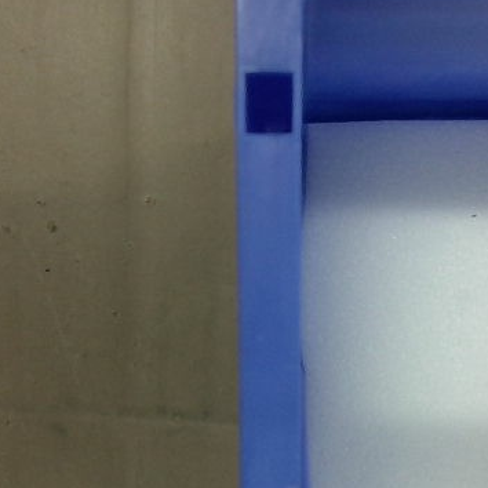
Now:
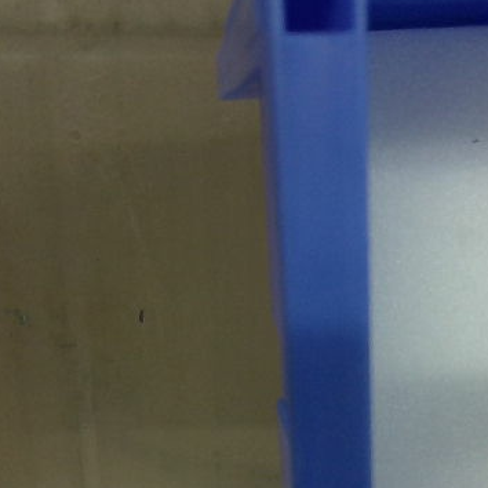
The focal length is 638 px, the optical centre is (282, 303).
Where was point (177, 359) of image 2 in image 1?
out of view
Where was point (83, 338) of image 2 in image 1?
out of view
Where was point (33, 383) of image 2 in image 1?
out of view
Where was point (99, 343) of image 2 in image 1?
out of view
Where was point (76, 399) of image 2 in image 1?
out of view
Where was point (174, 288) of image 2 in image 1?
out of view
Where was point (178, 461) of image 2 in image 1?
out of view
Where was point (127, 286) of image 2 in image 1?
out of view
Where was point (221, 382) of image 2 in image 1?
out of view
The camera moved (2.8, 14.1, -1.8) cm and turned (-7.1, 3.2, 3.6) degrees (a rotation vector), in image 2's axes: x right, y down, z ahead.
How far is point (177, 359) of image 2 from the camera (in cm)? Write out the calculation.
Same point in image 1: out of view, so can't triangulate
Depth ≈ 33.0 cm
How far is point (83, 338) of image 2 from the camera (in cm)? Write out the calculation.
Same point in image 1: out of view, so can't triangulate
Depth ≈ 32.3 cm
